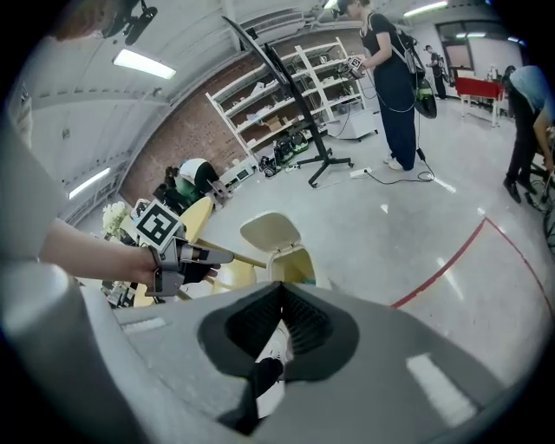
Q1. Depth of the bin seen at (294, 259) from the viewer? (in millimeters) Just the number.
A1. 615

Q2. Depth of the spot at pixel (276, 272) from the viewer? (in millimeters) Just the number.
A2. 577

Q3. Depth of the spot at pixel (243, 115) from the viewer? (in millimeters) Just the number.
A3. 2509

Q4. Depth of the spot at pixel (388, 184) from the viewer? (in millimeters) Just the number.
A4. 958

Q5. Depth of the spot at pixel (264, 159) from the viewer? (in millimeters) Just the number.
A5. 2221

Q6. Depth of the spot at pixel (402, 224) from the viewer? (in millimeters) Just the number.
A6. 696

